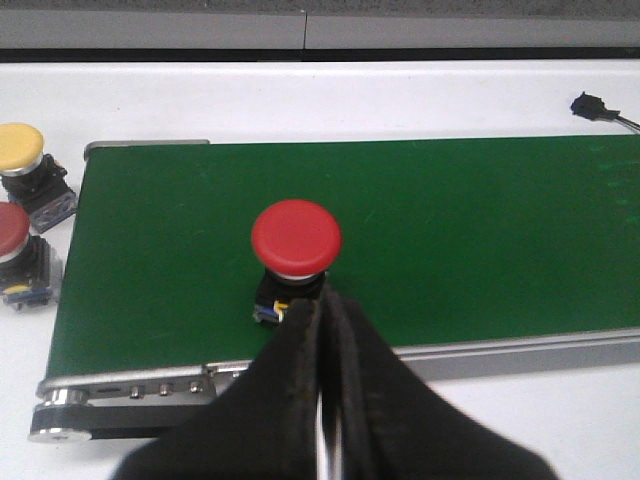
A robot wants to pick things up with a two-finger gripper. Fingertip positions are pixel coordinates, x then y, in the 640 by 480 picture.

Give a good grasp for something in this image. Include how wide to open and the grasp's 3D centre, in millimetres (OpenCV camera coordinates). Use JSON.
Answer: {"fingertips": [[232, 257], [355, 268]], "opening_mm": 63, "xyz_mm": [-13, 23, 250]}

